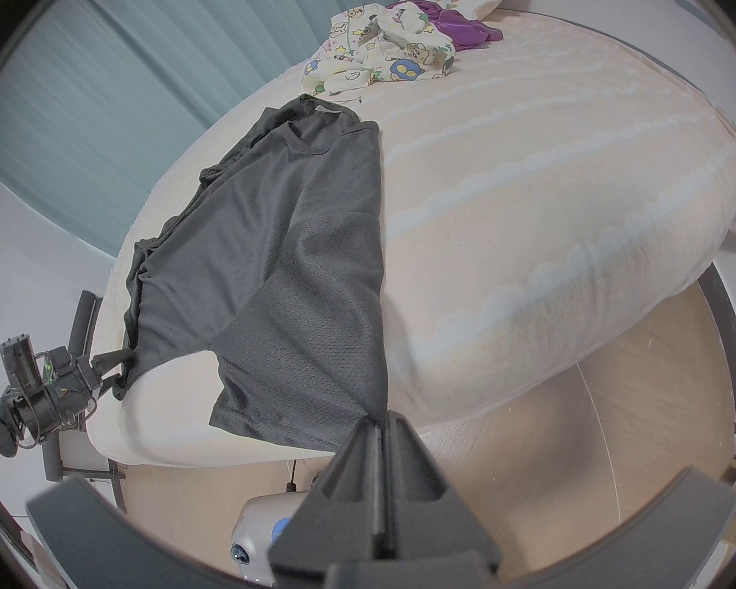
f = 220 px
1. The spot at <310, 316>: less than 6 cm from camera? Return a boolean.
false
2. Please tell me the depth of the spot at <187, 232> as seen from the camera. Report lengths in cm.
23.8
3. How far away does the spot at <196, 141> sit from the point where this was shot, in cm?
89.1
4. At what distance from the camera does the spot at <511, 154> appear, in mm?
134
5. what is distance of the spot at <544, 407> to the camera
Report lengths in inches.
14.2
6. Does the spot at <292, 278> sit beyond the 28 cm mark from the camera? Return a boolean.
false
